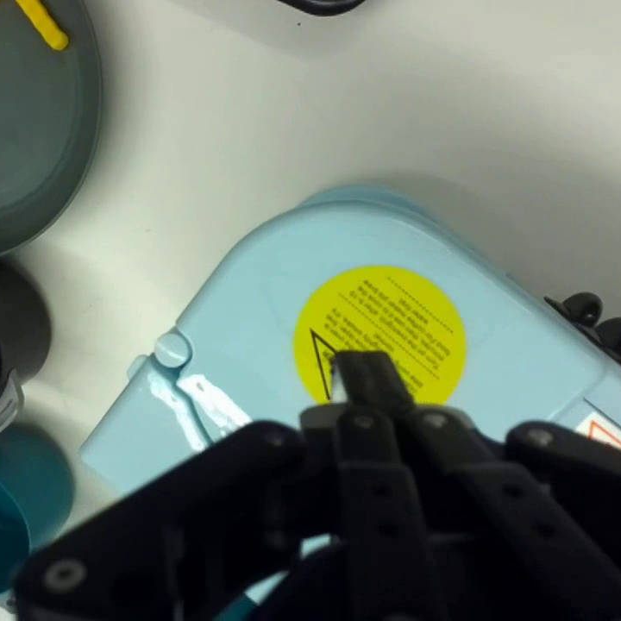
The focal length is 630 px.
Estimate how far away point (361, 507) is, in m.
0.094
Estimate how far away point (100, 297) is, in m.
0.495
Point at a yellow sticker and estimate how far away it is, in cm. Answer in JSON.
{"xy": [379, 309], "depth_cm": 24.1}
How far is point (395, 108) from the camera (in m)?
0.418
